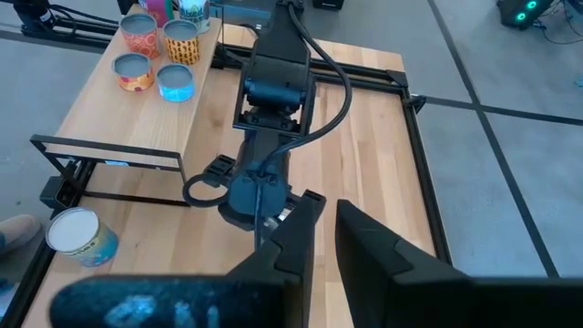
Input: If something is placed just right of the blue-tinted can at pixel (175,76) in the picture, is it on the side of the blue-tinted can at pixel (175,76) that faces the white-topped can at pixel (82,238)?
Output: no
Input: Is the list [the blue-tinted can at pixel (175,76), the white-topped can at pixel (82,238)] already sorted by image x from smallest to largest, with x growing rightward?
Output: no
Input: Pushing the orange can at pixel (132,65) rightward: does that bring it nearer the image centre?
Output: yes
